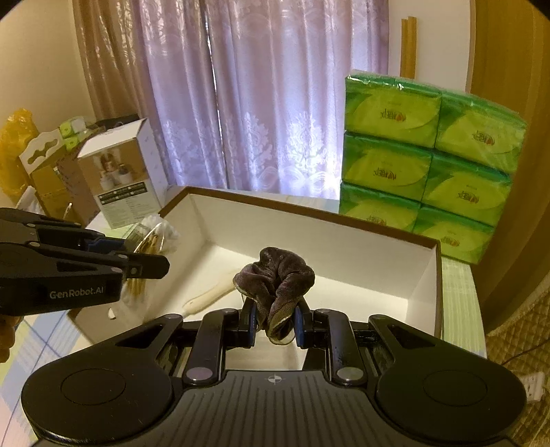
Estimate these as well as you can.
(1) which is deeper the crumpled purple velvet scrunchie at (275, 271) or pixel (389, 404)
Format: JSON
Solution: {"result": "crumpled purple velvet scrunchie at (275, 271)"}
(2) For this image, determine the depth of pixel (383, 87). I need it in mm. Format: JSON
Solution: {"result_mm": 268}
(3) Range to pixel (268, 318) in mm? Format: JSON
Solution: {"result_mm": 117}
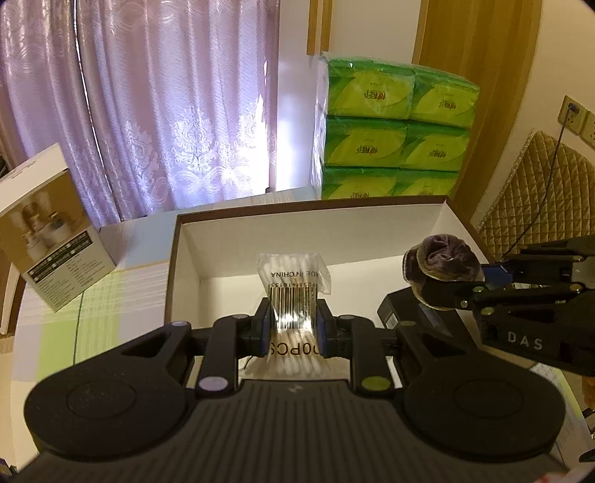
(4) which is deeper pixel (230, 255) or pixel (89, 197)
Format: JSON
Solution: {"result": "pixel (89, 197)"}
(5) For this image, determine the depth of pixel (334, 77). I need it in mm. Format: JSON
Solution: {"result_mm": 325}
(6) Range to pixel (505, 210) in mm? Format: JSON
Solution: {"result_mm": 674}
